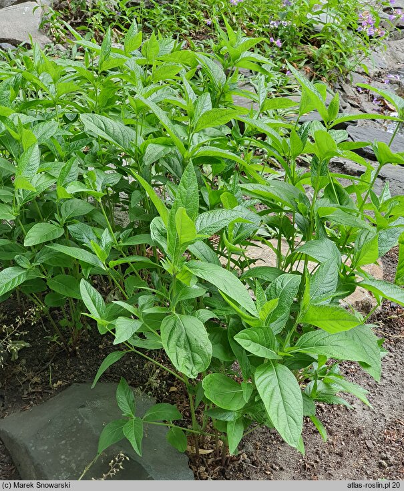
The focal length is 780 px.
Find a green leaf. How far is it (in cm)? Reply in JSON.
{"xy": [281, 399], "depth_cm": 81.6}
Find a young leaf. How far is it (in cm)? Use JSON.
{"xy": [344, 347], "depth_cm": 85.1}
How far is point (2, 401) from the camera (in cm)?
124.1
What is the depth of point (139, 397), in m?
1.204
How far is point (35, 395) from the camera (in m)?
1.242
